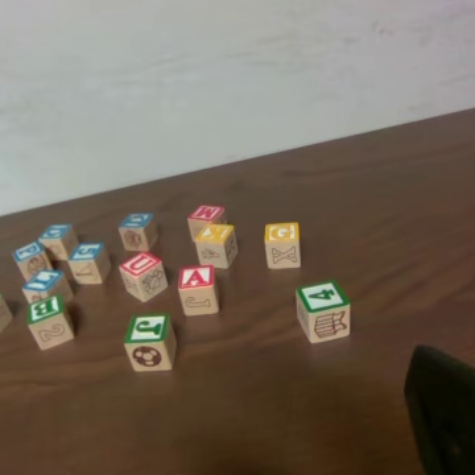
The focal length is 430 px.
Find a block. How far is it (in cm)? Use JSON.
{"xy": [321, 298], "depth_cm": 30.6}
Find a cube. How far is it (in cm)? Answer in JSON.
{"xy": [48, 321], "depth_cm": 35.4}
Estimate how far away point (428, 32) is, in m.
0.569
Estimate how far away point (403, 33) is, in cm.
56.7
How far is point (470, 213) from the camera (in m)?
0.408
